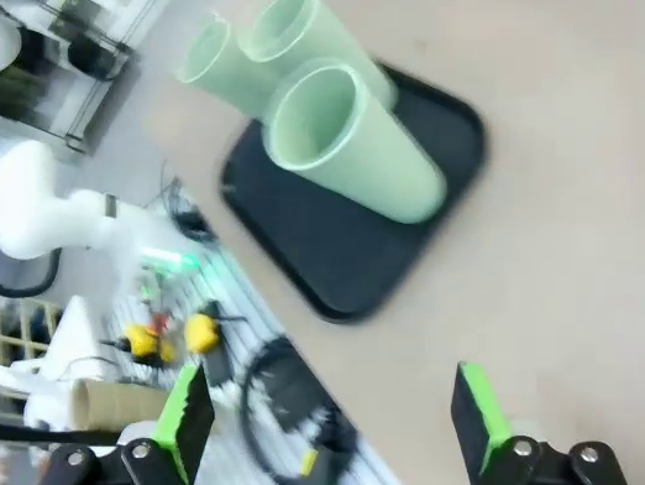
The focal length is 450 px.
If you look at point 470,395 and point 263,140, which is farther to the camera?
point 263,140

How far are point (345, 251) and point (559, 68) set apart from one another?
0.290 m

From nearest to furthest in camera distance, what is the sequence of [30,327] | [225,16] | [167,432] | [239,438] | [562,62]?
[167,432] → [562,62] → [239,438] → [225,16] → [30,327]

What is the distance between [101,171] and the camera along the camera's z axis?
11.040 ft

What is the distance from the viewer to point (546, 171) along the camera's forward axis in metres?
0.358

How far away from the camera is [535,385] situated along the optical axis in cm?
31.8

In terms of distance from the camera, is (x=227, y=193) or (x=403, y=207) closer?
(x=403, y=207)

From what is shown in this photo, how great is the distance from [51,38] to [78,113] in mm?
830

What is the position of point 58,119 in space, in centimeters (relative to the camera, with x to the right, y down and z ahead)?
(-248.8, -117.0, 361.7)

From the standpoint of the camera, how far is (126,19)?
3409 millimetres

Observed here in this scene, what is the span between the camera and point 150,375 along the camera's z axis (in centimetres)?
84.3

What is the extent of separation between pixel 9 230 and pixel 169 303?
35.9cm

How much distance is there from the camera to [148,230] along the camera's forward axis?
0.841m

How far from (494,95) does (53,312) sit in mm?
3624

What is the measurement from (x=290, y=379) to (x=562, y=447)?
424mm

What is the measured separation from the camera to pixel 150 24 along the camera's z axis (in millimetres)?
3604

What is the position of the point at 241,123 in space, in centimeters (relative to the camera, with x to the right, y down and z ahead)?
(-12.2, -18.1, 65.6)

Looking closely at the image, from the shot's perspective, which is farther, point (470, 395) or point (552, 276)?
point (552, 276)

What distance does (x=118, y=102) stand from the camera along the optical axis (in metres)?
3.591

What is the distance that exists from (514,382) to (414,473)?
0.394ft

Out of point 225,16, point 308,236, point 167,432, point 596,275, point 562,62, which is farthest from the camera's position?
point 225,16

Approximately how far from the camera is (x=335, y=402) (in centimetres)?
58.4

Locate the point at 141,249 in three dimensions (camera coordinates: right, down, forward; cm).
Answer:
(-35.4, 1.3, 82.9)
